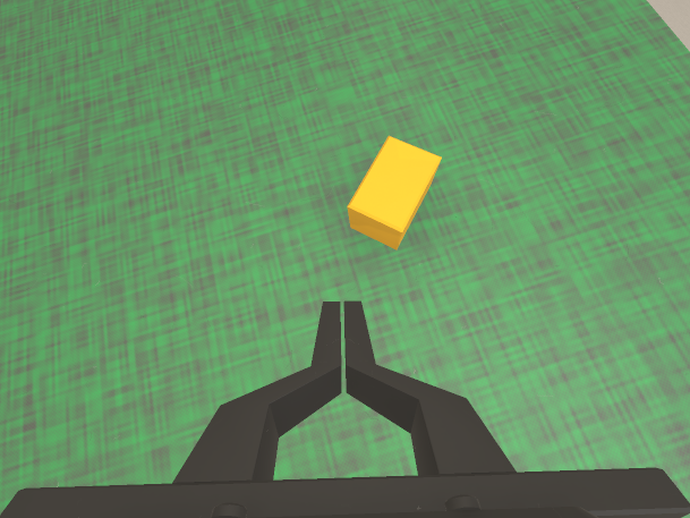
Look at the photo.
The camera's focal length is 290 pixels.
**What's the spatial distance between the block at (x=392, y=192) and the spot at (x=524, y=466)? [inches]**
5.3 inches.

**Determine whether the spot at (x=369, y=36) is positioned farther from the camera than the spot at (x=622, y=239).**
Yes.

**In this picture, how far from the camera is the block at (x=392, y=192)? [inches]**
5.3 inches.

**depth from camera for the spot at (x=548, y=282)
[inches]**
5.8 inches.

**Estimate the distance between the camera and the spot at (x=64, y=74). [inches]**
8.3 inches.

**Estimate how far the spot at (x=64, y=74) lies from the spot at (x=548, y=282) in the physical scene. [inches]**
13.5 inches.

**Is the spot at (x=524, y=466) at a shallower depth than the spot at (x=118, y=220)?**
Yes.

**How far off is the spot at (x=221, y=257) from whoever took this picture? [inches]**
6.5 inches.

